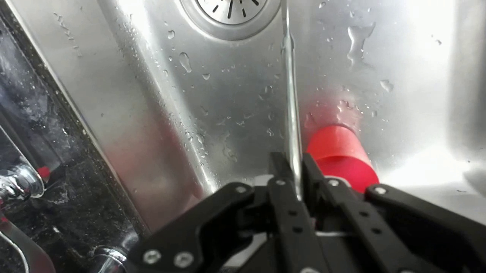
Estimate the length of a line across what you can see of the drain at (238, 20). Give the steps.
Actual size ≈ 8.9 cm
Opposite edges: (191, 20), (272, 20)
Size in the image = 272 - 191 = 81 px
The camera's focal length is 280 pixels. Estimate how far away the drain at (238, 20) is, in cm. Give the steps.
Depth = focal length · actual size / size in the image = 280 · 8.9 / 81 = 30.8 cm
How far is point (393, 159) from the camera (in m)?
0.332
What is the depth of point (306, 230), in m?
0.089
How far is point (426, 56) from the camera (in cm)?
27.2
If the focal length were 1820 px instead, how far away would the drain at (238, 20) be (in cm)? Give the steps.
Depth = focal length · actual size / size in the image = 1820 · 8.9 / 81 = 200.0 cm
